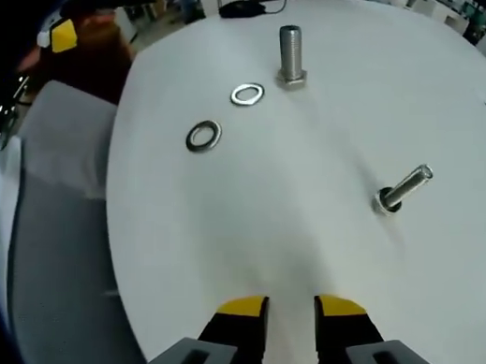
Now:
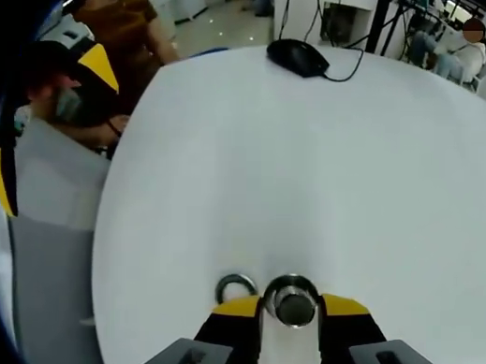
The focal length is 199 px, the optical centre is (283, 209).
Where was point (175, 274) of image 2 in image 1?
[195, 107]
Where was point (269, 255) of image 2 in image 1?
[263, 71]
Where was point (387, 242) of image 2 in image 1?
[340, 54]
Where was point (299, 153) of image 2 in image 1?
[263, 38]
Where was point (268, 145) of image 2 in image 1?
[241, 41]
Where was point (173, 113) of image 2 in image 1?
[165, 58]
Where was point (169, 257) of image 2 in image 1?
[188, 103]
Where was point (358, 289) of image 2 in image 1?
[334, 71]
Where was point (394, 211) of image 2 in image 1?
[337, 43]
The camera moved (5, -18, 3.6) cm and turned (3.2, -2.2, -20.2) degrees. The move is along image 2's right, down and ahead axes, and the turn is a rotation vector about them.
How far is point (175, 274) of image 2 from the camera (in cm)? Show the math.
Match in image 1: (195, 107)
Lens distortion: too large to triangulate
Estimated depth ≈ 15.0 cm
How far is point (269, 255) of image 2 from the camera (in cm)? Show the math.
Match in image 1: (263, 71)
Lens distortion: too large to triangulate
Estimated depth ≈ 15.7 cm
